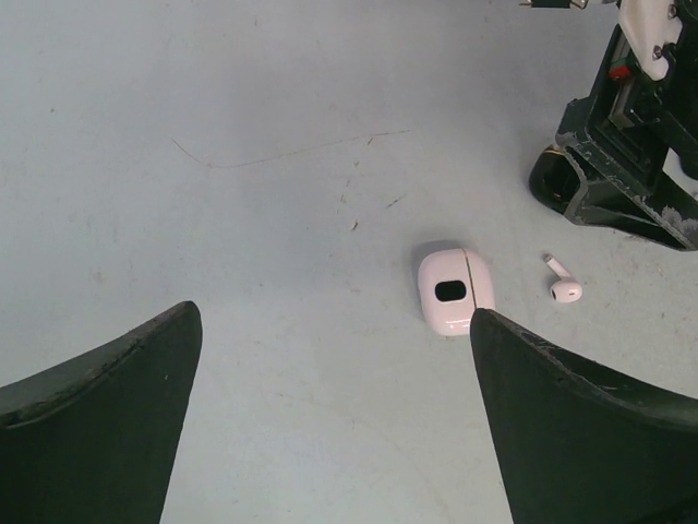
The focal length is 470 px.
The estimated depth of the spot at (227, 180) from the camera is 33 centimeters.
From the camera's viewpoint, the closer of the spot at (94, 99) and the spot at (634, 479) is the spot at (634, 479).
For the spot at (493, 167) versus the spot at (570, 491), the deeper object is the spot at (493, 167).
